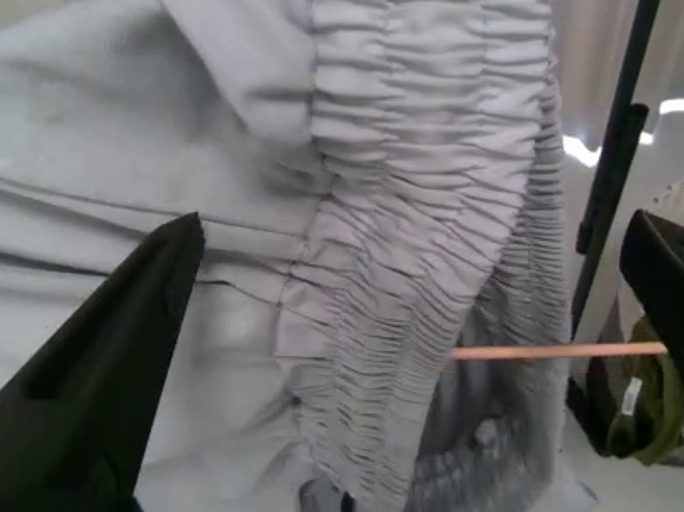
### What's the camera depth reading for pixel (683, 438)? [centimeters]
73.0

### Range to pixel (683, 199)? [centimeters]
99.0

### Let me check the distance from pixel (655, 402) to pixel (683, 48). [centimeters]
119.5

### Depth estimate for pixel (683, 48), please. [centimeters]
147.5

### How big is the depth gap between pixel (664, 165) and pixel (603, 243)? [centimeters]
71.3

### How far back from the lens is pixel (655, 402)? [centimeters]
74.7

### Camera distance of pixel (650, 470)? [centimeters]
109.6

